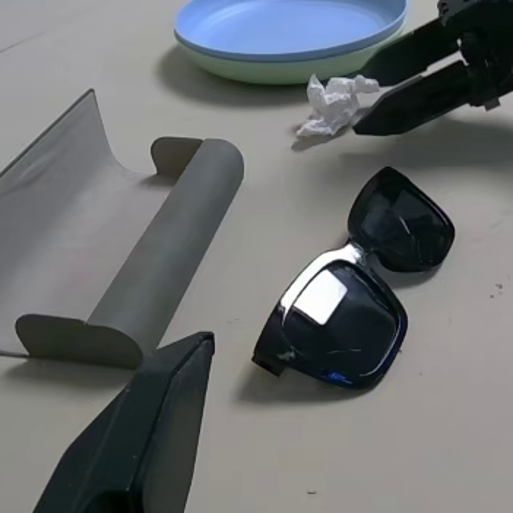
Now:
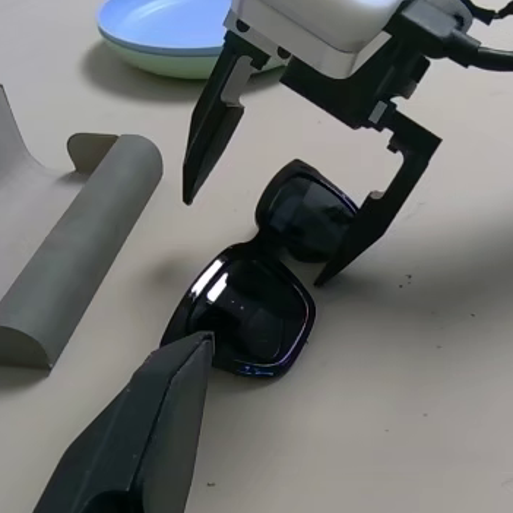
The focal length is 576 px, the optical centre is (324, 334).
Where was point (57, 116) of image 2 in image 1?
[136, 120]
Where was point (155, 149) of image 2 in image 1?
[238, 154]
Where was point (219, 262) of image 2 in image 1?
[311, 268]
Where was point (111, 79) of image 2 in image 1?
[187, 85]
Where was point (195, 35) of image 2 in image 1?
[270, 41]
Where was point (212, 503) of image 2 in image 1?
[311, 512]
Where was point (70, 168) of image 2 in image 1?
[152, 172]
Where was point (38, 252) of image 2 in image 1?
[132, 254]
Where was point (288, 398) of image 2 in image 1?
[382, 408]
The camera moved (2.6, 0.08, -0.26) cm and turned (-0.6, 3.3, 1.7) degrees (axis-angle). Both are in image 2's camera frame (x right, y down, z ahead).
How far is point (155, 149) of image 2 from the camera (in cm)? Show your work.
Same point in image 1: (238, 154)
Lens distortion: small
Corrected for the turn = (238, 154) rotated by (0.6, -3.3, -1.7) degrees = (198, 149)
Disparity in x = 198 - 155 = 43 px
Pixels from centre = 198 - 324 = -126 px
Depth = (focal length * move right - pixels from centre * move ahead) / disparity = (576 * 2.6 - (-126) * (-0.26)) / 43 = (1497.6 - 32.76) / 43 = 1464.84 / 43 = 34.1 cm
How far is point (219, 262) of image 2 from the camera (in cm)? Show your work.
Same point in image 1: (311, 268)
Lens distortion: small
Corrected for the turn = (311, 268) rotated by (0.6, -3.3, -1.7) degrees = (276, 263)
Disparity in x = 276 - 219 = 57 px
Pixels from centre = 276 - 324 = -48 px
Depth = (focal length * move right - pixels from centre * move ahead) / disparity = (576 * 2.6 - (-48) * (-0.26)) / 57 = (1497.6 - 12.48) / 57 = 1485.12 / 57 = 26.1 cm
